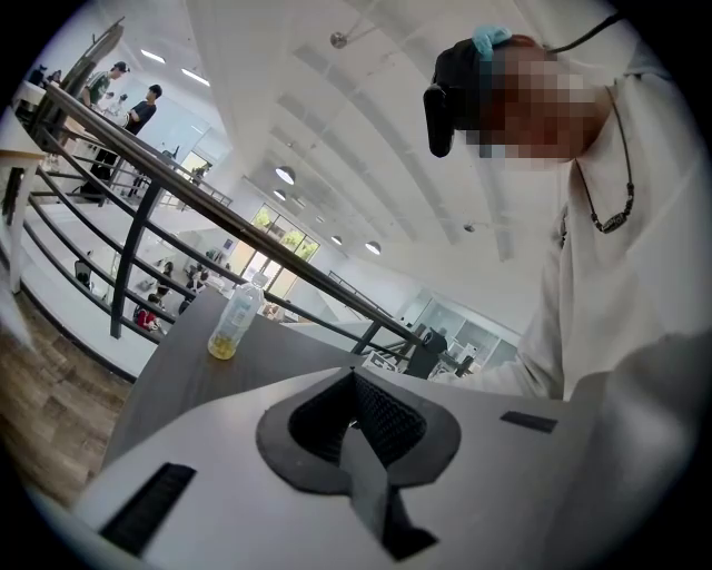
Please compare point (387, 241) and point (461, 353) and say which is nearer to the camera. Answer: Point (461, 353), by the look of it.
Please compare point (362, 134) and point (229, 247) and say which is nearer to the camera. Answer: Point (362, 134), by the look of it.
Please compare point (458, 175) and point (480, 328) and say which is nearer to the camera. Answer: Point (458, 175), by the look of it.
